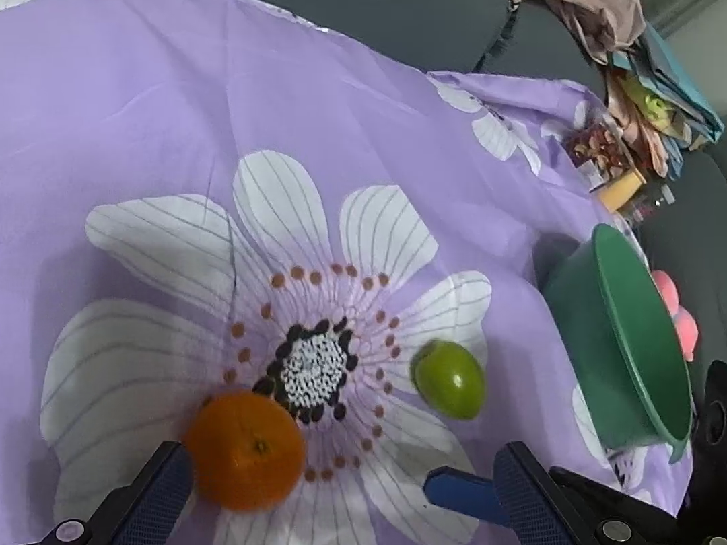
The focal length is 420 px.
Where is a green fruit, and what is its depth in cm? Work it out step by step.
Pixel: (449, 379)
Opposite edges: (426, 402), (475, 357)
Size in pixels = sqrt((475 - 426)^2 + (402 - 357)^2) = 67 px
True size ≈ 3.4 cm
Depth = focal length * true size / size in pixels = 420 * 3.4 / 67 = 21.3 cm
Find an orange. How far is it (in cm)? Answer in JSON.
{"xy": [246, 450], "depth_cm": 12.5}
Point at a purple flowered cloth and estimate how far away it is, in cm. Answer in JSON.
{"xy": [12, 173], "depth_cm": 13.4}
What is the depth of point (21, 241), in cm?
12.2
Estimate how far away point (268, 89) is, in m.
0.25
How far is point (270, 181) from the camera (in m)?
0.20
